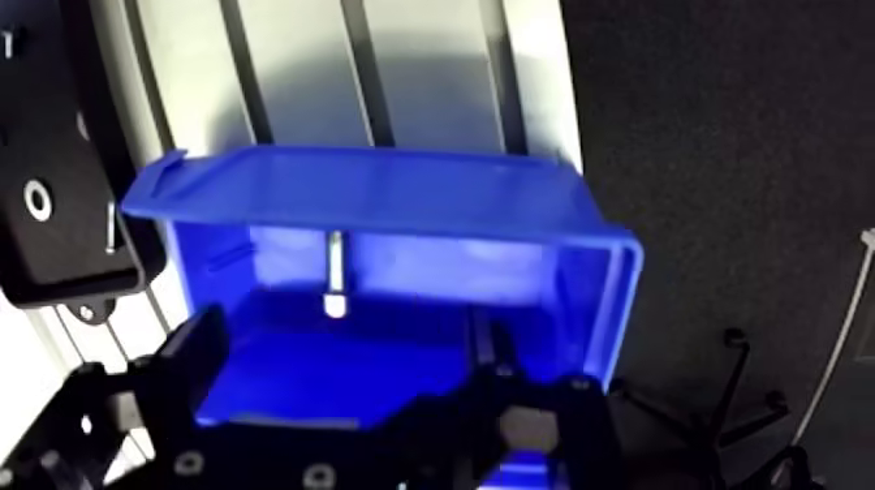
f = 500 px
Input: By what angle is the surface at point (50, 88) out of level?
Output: approximately 2 degrees
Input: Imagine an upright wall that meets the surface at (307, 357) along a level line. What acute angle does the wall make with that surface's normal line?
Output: approximately 84 degrees
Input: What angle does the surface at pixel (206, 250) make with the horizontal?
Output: approximately 63 degrees
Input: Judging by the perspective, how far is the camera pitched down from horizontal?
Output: approximately 63 degrees
